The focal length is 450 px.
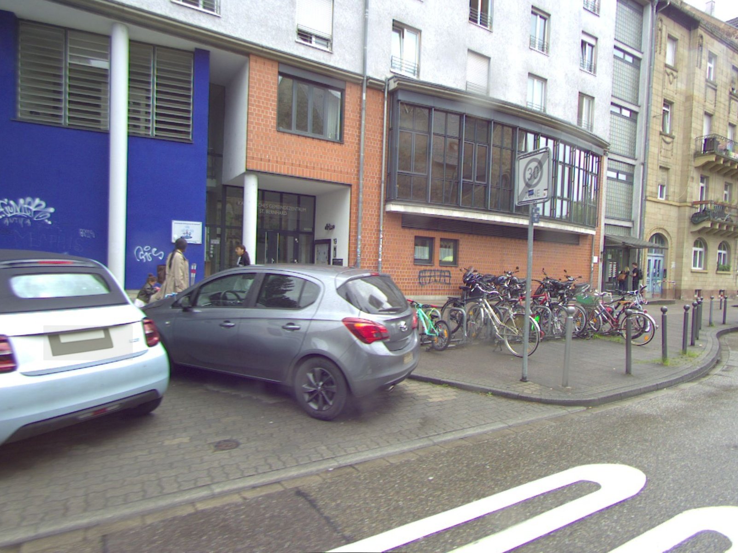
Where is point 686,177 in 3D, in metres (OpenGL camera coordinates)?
(18.76, 5.66, -27.43)

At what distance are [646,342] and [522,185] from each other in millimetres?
5723

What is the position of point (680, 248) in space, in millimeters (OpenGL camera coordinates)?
(18312, 1614, -27308)

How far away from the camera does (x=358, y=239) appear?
15.6 m

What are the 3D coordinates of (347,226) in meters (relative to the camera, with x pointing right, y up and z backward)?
(-0.76, 1.62, -15.44)

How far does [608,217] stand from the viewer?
24244mm

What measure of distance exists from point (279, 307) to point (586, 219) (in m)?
20.9

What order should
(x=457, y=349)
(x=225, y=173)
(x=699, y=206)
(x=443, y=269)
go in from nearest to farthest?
(x=457, y=349), (x=225, y=173), (x=443, y=269), (x=699, y=206)

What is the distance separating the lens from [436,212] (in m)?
16.9

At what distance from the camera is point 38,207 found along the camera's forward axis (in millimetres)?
11574

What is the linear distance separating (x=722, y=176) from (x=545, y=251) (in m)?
17.8

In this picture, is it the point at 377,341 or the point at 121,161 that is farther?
the point at 121,161

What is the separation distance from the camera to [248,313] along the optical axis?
494 cm

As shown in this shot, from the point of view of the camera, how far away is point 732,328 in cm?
1438

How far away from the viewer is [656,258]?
1075 inches

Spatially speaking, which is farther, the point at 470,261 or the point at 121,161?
the point at 470,261

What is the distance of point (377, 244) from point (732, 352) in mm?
9930

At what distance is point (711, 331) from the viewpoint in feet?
44.4

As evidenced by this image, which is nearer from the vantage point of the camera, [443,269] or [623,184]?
[443,269]

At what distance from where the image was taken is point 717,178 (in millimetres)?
29623

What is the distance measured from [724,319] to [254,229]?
17.1m

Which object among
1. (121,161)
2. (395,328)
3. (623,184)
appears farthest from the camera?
(623,184)

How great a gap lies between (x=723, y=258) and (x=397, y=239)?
87.6ft
